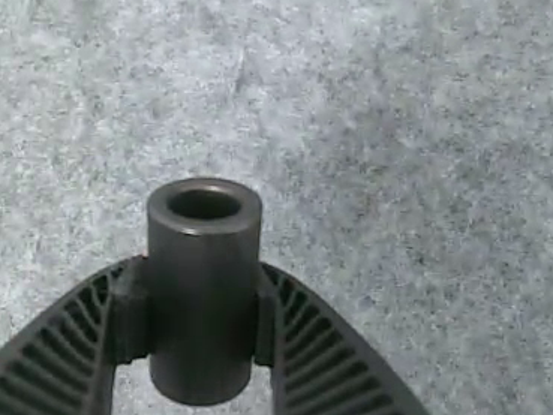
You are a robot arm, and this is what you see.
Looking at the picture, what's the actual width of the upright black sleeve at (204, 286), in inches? Approximately 0.8 inches.
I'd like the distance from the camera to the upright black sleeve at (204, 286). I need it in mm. Looks like 113 millimeters.
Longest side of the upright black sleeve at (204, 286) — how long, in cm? That's around 4.2 centimeters.
